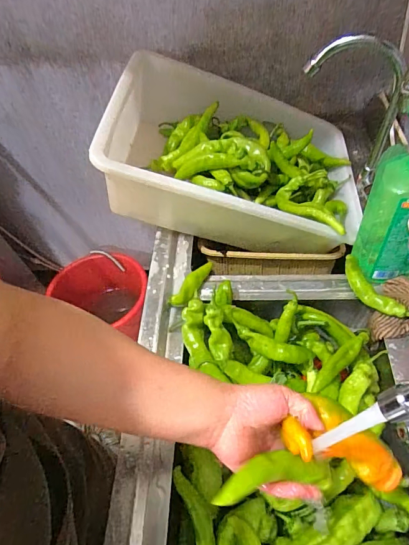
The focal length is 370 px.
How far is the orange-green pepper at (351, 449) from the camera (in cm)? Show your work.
Edges: (287, 416), (396, 489)
True span: about 13.3 cm
Apparent span = sqrt((396 - 287)^2 + (489 - 416)^2) = 131 px
Distance = focal length * true span / apparent span = 370 * 13.3 / 131 = 37.6 cm
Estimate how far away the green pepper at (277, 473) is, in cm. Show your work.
Edges: (212, 501), (330, 473)
True span: about 11.3 cm
Apparent span = sqrt((330 - 212)^2 + (501 - 473)^2) = 121 px
Distance = focal length * true span / apparent span = 370 * 11.3 / 121 = 34.6 cm
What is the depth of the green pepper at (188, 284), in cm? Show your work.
Edges: (208, 262), (176, 307)
True span: about 9.2 cm
Apparent span = sqrt((208 - 176)^2 + (307 - 262)^2) = 55 px
Distance = focal length * true span / apparent span = 370 * 9.2 / 55 = 61.9 cm
